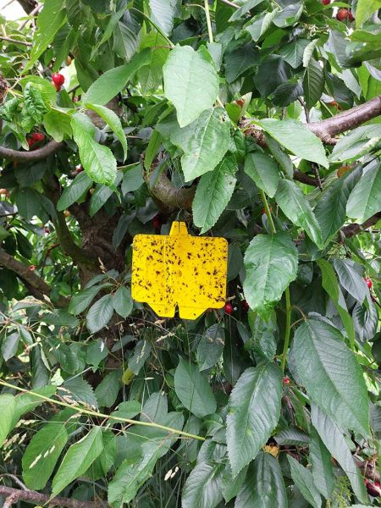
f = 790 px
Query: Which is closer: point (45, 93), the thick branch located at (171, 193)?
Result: point (45, 93)
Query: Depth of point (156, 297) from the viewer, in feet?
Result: 4.9
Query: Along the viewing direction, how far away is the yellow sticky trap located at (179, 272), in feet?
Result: 4.8
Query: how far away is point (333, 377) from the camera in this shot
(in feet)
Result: 3.9
